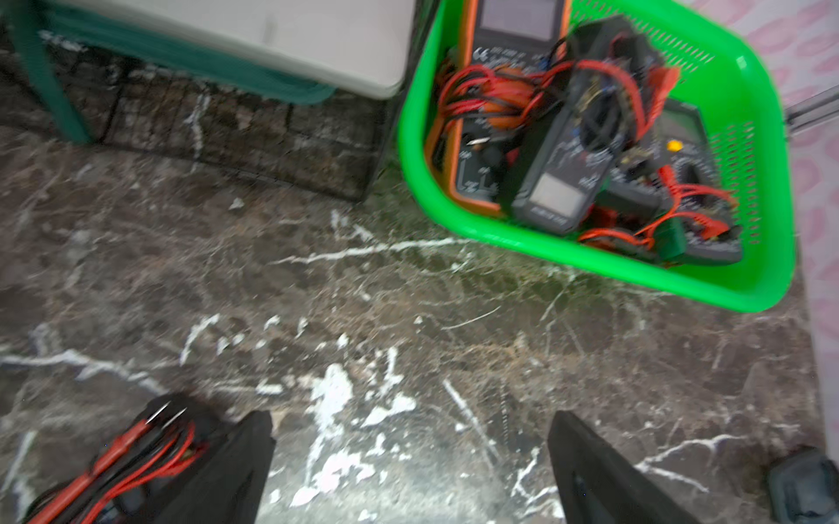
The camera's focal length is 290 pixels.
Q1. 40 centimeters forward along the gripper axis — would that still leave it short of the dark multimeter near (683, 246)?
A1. No.

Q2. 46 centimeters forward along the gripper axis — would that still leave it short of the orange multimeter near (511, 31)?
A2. No.

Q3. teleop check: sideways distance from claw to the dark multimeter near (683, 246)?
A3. Right by 23.5 centimeters.

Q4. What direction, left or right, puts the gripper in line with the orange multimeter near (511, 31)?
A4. Right.

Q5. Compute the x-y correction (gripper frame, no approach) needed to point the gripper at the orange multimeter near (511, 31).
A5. Right by 7.5 centimeters; up by 13.2 centimeters.

